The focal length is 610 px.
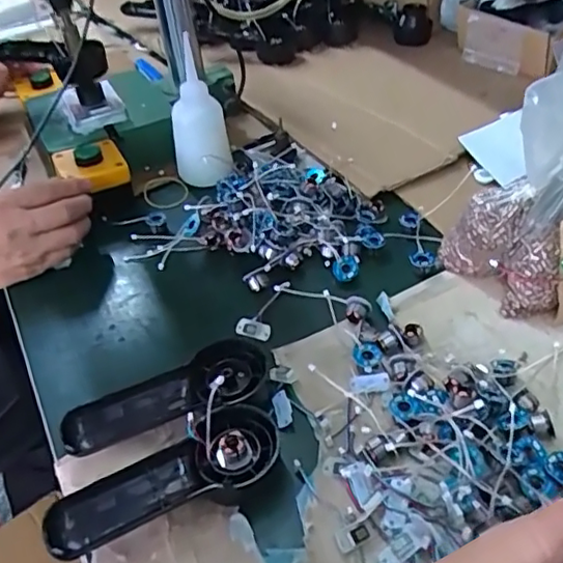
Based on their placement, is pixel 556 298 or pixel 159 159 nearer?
pixel 556 298

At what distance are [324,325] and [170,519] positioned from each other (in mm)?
196

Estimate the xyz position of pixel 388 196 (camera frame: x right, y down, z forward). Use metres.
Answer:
(0.116, -0.092, 0.652)

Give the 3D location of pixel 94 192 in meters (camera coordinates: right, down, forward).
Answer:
(-0.196, -0.094, 0.647)

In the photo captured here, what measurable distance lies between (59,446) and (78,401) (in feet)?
0.111

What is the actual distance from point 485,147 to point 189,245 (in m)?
0.360

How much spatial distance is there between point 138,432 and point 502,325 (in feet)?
1.008

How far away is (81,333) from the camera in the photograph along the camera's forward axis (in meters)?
0.552

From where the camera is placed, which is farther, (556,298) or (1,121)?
(1,121)

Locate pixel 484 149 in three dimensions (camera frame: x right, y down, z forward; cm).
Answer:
(23.7, -15.4, 69.4)

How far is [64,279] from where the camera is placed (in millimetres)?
632

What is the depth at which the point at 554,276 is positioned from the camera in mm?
479

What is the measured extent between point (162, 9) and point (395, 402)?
1.799 feet

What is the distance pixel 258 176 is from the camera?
2.004 ft

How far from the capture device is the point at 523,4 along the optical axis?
847mm

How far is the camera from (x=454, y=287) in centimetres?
55.0

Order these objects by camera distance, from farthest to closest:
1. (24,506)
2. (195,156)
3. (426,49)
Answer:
(426,49) → (24,506) → (195,156)

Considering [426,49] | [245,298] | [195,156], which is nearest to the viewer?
[245,298]

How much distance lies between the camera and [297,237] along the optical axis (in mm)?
582

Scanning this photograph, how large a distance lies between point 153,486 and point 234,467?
5.3cm

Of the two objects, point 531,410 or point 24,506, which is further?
point 24,506

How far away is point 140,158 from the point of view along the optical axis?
2.413 ft

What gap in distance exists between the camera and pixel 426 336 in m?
0.496
